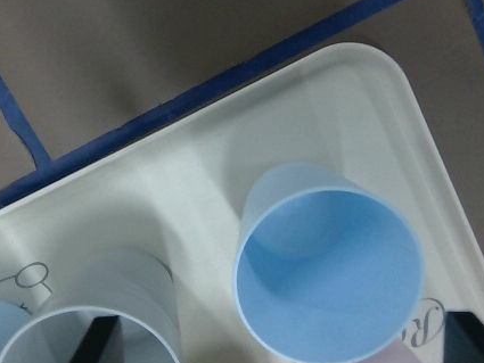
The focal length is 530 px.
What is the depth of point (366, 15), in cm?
27.7
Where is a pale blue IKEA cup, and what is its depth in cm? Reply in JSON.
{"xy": [328, 275], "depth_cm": 26.8}
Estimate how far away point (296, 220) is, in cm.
28.7
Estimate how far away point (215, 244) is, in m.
0.29
